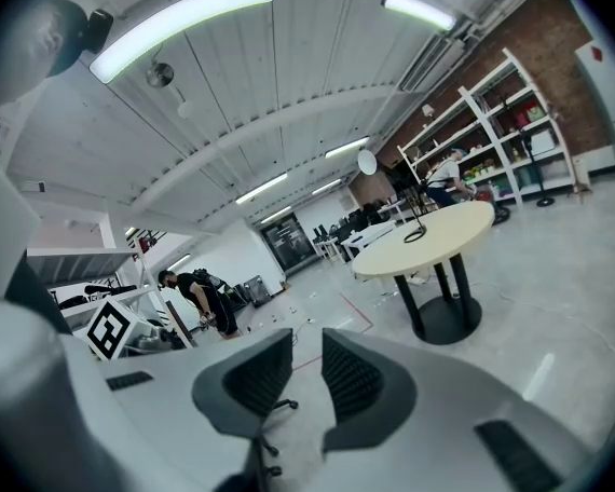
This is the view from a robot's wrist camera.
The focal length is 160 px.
**Question:** Find a lamp. Give the pixel, then the depth in centimeters.
**Answer:** (367, 162), 89 centimetres

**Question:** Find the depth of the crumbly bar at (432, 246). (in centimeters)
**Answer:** can't see any crumbly bar

**Question:** What distance separates the spot at pixel (434, 304) from the spot at pixel (285, 117) (centimeters)?
**Answer:** 282

**Question:** Identify whichever of the spot at pixel (296, 159) and the spot at pixel (350, 181) lies farther from the camera.
**Answer:** spot at pixel (350, 181)

